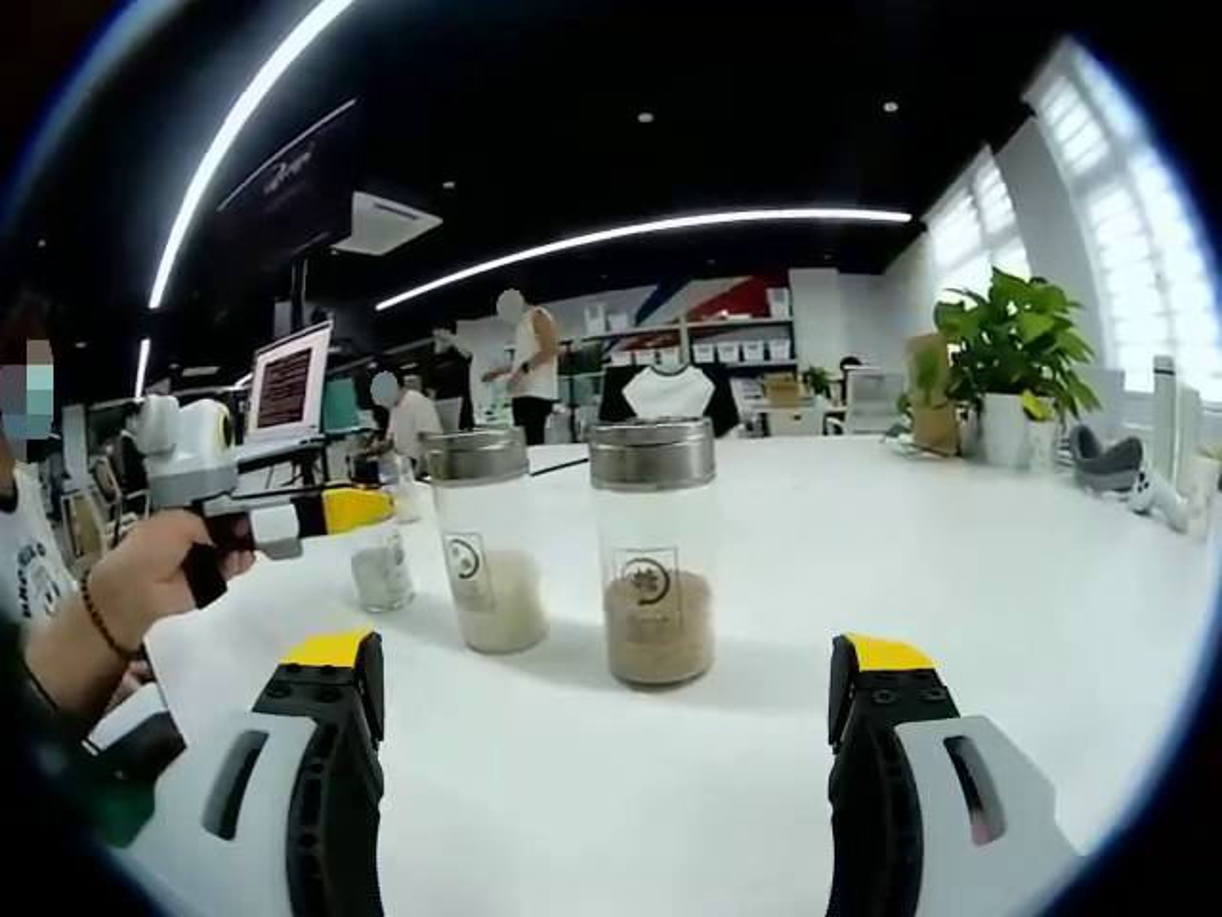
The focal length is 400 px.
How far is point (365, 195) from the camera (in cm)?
195.9
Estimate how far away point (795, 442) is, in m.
0.96
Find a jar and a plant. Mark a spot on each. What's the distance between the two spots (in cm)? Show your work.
Jar: pixel (652, 467), depth ≈ 14.6 cm
Plant: pixel (816, 377), depth ≈ 280.6 cm
Offset in the image plane ≈ 173.5 cm
Depth offset = 280.6 − 14.6 = 266.0 cm
Straight-line distance = √(offset in the image plane² + depth offset²) = √(173.5² + 266.0²) = 317.6 cm
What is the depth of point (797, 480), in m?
0.55
